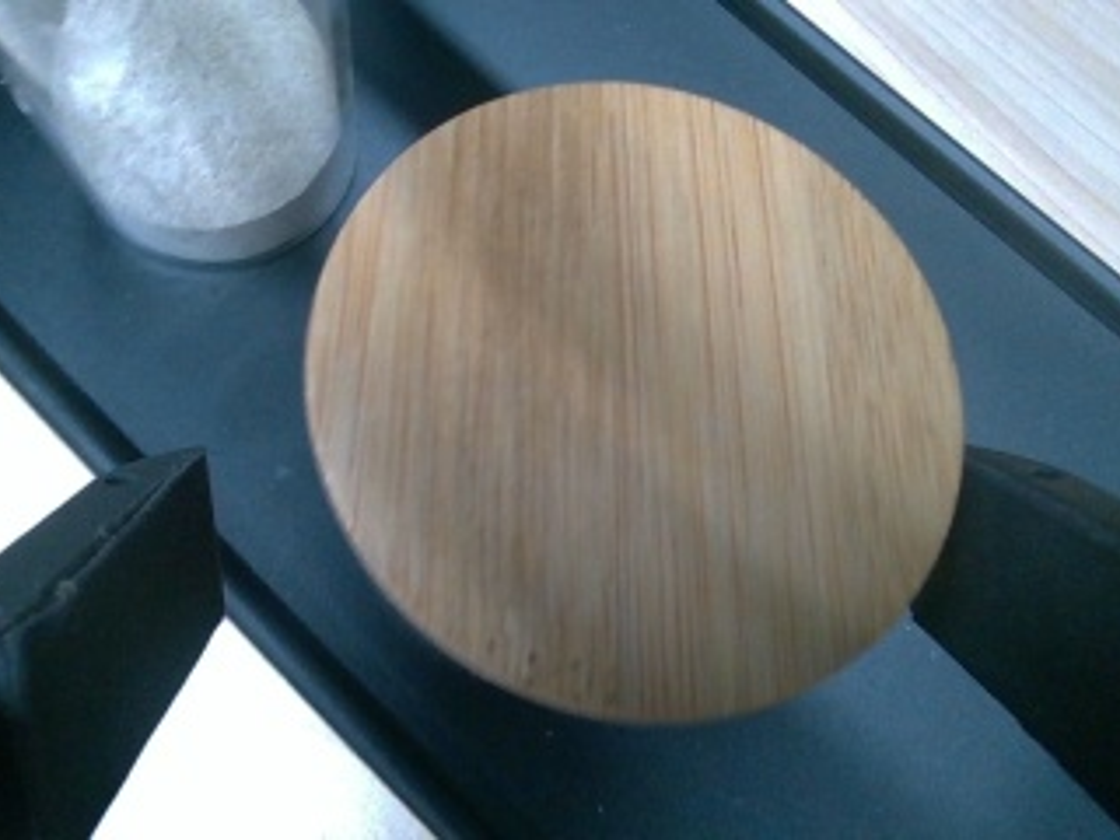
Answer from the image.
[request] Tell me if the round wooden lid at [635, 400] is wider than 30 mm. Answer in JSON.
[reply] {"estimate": true}
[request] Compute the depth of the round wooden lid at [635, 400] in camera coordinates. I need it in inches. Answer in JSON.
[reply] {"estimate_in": 3.0}
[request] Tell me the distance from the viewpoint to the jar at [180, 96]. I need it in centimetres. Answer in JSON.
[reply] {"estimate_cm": 11.2}
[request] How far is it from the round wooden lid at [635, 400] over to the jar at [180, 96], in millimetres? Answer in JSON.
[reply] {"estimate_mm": 84}
